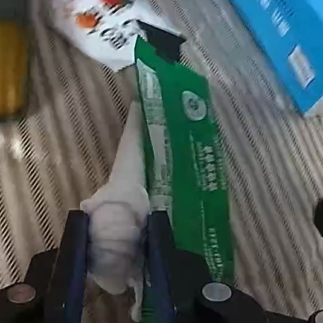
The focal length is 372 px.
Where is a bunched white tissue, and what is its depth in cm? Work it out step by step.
Position in the image: (119, 228)
Edges: (80, 206), (148, 212)
Size in pixels = sqrt((148 - 80)^2 + (212 - 206)^2) = 68 px
Actual size: about 2.2 cm
Distance from the camera = focal length * actual size / size in pixels = 372 * 2.2 / 68 = 12.0 cm
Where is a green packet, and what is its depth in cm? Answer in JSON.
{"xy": [183, 155], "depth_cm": 15.4}
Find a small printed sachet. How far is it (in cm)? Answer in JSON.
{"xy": [98, 15], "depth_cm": 20.1}
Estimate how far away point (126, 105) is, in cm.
18.1
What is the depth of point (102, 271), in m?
0.11
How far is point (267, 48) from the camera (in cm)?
22.2
